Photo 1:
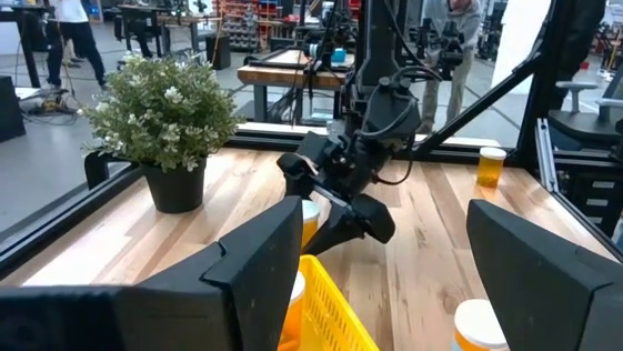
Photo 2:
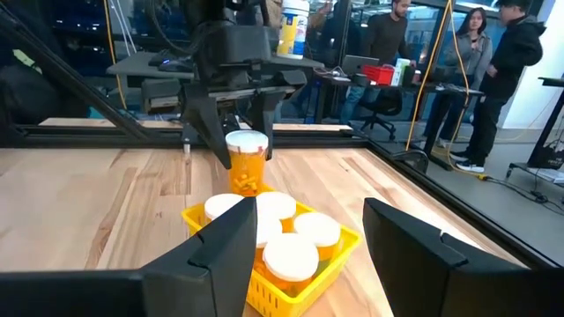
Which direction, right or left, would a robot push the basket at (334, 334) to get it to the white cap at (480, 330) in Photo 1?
right
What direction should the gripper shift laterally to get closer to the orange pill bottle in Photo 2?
left
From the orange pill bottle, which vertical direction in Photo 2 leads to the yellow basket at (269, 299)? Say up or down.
down
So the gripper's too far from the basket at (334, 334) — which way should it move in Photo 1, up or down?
down
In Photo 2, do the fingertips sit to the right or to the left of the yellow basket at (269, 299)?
right
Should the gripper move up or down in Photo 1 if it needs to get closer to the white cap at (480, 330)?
down
